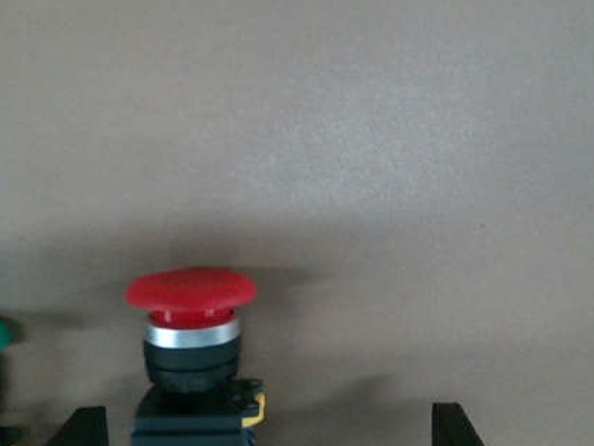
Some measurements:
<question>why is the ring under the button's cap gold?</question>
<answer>it's not gold, the ring is silver.</answer>
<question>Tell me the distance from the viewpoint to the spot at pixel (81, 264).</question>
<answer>189 millimetres</answer>
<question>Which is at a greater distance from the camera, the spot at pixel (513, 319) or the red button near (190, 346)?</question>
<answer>the spot at pixel (513, 319)</answer>
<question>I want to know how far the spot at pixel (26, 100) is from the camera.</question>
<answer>186 millimetres</answer>
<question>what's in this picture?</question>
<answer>a red mushroom-shaped push button with a silver ring and a black base sits against a plain greyish-beige surface, with a bit of something green at the left edge and dark gripper tips at the bottom.</answer>
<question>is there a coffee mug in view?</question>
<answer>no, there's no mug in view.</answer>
